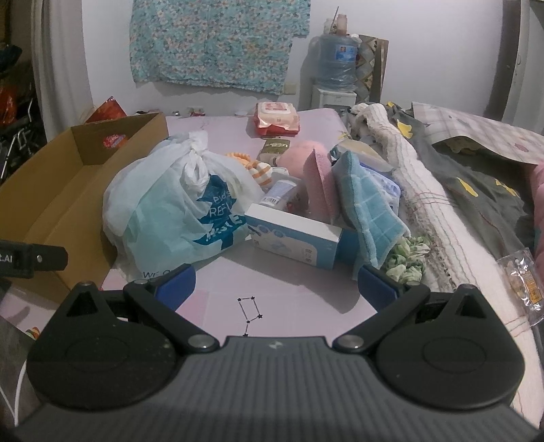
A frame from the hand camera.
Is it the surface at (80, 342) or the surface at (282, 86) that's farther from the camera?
the surface at (282, 86)
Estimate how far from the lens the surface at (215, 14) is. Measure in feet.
4ft
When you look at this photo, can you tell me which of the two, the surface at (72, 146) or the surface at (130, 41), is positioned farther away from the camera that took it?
the surface at (130, 41)
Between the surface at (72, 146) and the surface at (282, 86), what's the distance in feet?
5ft
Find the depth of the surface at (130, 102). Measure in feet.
5ft
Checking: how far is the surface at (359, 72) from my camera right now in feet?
5ft
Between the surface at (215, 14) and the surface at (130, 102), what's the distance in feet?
3ft
